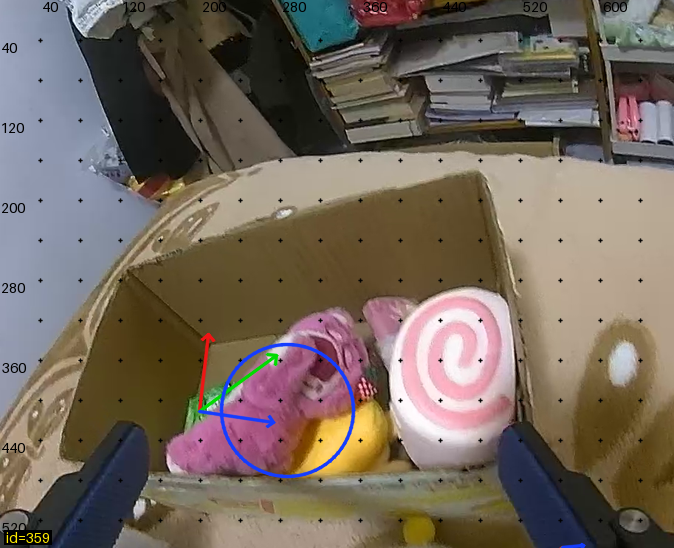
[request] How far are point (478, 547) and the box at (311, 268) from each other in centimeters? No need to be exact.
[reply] 19 cm
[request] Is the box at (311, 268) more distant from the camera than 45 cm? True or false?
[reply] false
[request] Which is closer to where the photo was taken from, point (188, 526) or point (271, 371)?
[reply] point (271, 371)
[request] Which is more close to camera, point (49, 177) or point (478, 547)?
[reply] point (478, 547)
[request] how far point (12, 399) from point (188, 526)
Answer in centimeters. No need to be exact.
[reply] 117 cm
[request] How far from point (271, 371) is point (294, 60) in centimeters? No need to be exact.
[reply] 115 cm
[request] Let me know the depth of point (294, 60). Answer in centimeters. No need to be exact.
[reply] 116 cm
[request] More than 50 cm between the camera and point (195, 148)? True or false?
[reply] true
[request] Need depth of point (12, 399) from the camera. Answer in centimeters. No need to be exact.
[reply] 105 cm
